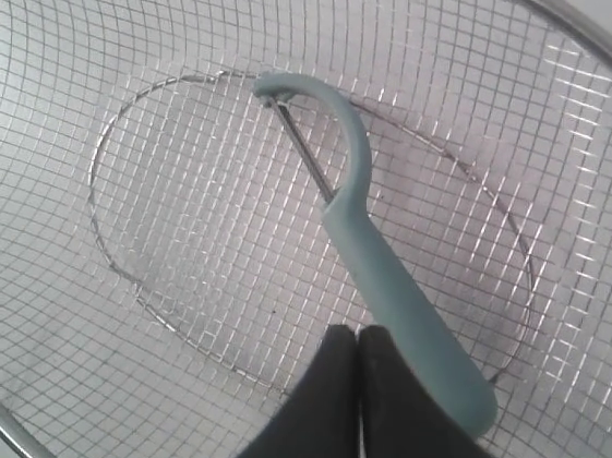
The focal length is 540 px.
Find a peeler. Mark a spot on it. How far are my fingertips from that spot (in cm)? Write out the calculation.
Where the fingertips would meet: pixel (354, 389), depth ≈ 12.0 cm
Peeler: pixel (382, 285), depth ≈ 19.0 cm
Ahead = object depth - fingertip depth = 19.0 - 12.0 = 7.0 cm
Right of the fingertips ≈ 1.1 cm
Down from the fingertips ≈ -1.7 cm
Distance = √(ahead² + right² + down²) = √(7.0² + 1.1² + (-1.7)²) = 7.3 cm
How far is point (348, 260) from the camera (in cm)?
19.7
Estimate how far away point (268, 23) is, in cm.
22.6
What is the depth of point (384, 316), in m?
0.189
